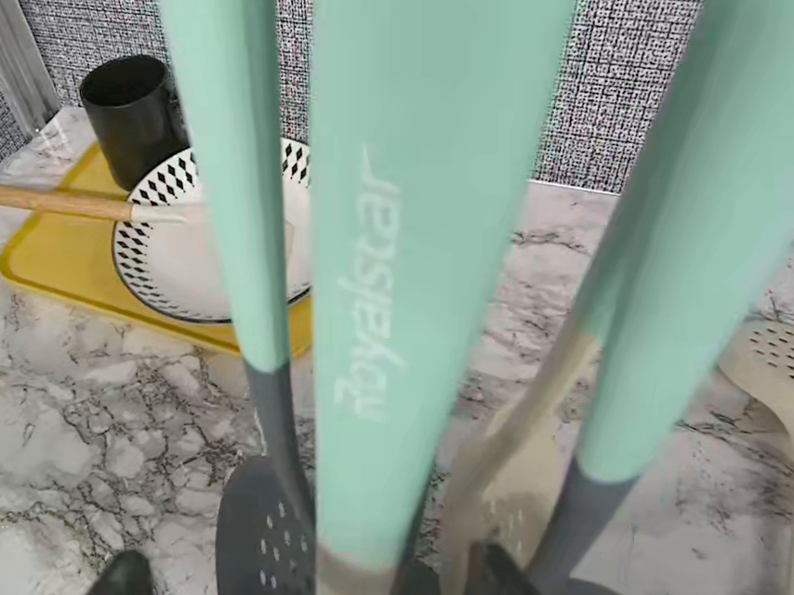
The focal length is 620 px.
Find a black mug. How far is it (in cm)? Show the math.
Position in the image: (124, 94)
Edges: (114, 59), (156, 165)
Apparent size = √((156 − 114)² + (165 − 59)²) = 114 px
True size ≈ 10.7 cm
Distance = focal length × true size / apparent size = 620 × 10.7 / 114 = 58.2 cm
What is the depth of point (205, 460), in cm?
44.7
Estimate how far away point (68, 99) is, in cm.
78.1
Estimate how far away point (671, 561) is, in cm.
37.7
